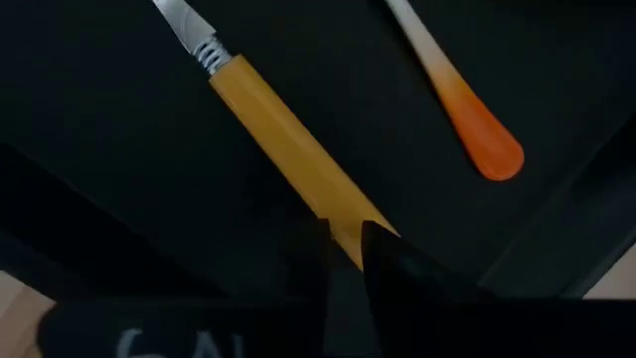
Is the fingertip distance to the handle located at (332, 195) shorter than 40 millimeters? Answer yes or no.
Yes

